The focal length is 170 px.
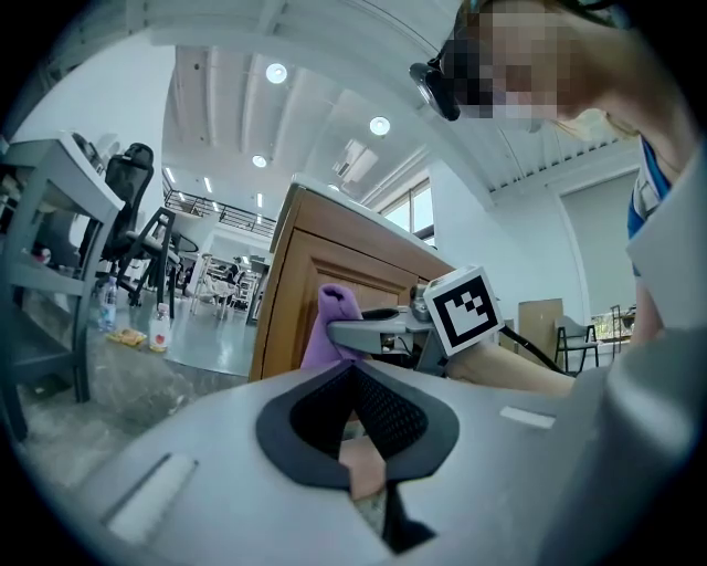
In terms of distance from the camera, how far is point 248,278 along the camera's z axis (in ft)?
18.18

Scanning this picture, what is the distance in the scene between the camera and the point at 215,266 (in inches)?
190.61

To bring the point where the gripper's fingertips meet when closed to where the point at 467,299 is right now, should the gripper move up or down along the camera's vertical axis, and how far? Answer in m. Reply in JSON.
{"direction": "up", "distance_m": 0.034}

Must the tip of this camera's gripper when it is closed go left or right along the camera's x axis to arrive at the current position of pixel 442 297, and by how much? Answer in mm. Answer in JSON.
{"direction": "right", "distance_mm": 74}

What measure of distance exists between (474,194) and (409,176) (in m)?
3.02

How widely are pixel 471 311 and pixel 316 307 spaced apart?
19.6 cm

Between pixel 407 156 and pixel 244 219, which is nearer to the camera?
pixel 407 156

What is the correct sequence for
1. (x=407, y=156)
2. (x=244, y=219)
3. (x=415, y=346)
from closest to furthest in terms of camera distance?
(x=415, y=346), (x=407, y=156), (x=244, y=219)

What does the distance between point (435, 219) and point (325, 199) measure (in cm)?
401.4

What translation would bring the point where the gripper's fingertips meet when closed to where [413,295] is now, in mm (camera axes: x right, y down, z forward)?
(71, -30, 99)

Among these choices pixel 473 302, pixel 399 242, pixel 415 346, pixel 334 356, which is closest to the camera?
pixel 473 302

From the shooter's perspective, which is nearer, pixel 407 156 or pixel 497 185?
pixel 497 185

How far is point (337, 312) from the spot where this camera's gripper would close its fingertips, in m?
0.11

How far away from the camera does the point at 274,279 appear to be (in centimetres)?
20.8

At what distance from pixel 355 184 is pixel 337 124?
92.16 inches

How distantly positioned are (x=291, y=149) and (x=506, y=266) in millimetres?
6943

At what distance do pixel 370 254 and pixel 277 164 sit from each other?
7.35m

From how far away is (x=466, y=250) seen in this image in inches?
108.75

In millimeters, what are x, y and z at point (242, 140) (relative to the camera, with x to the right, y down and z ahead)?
(-3970, -4901, 4293)

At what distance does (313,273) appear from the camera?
0.801ft

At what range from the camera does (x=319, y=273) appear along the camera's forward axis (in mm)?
251

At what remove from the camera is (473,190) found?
2188 mm

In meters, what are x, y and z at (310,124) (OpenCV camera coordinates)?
(-1.292, -4.684, 3.939)

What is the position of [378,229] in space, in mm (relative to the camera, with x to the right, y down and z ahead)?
(50, -96, 321)

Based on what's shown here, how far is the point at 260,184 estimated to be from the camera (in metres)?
5.48

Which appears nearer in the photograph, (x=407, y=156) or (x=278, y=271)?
(x=278, y=271)

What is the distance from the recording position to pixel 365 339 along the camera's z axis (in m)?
0.18
